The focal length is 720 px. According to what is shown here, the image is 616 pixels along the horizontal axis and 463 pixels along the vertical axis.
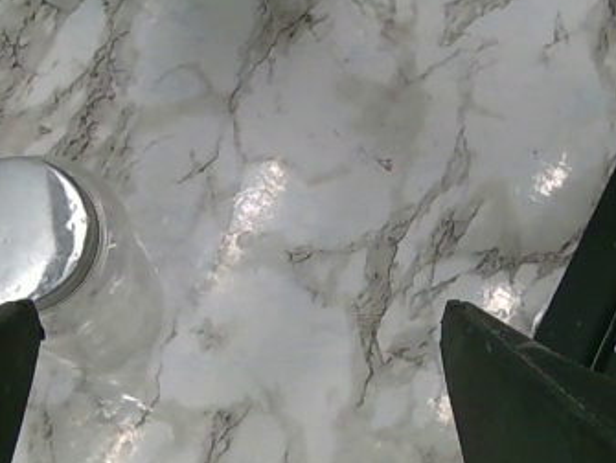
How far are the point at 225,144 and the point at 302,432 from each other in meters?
0.153

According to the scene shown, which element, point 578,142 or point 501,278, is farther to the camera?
point 578,142

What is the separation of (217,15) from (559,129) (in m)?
0.200

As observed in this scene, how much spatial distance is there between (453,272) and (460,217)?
30 mm

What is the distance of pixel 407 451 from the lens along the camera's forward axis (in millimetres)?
349

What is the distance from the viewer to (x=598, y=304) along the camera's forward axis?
0.379 meters

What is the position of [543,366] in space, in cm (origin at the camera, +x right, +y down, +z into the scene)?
(3.4, 2.0, 10.6)

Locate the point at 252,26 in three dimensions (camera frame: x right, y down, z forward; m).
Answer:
(-0.031, -0.115, 0.403)

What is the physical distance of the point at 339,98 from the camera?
396mm

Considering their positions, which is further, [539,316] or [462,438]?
[539,316]

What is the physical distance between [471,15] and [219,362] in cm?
24.2

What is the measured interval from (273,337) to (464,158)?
0.141 meters

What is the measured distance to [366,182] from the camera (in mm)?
384

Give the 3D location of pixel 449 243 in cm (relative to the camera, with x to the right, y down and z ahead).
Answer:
(7.3, 0.6, 37.9)

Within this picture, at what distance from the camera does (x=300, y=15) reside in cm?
40.7

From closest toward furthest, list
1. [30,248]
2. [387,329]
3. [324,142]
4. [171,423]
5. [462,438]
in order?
1. [462,438]
2. [30,248]
3. [171,423]
4. [387,329]
5. [324,142]

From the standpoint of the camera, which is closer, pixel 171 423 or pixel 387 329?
pixel 171 423

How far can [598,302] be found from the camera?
38.0cm

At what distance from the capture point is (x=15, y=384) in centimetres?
13.5

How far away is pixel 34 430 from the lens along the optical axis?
1.098ft

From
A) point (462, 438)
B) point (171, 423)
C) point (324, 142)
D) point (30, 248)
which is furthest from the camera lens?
point (324, 142)

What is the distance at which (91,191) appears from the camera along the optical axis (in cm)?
24.5

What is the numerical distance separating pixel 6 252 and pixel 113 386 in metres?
0.134
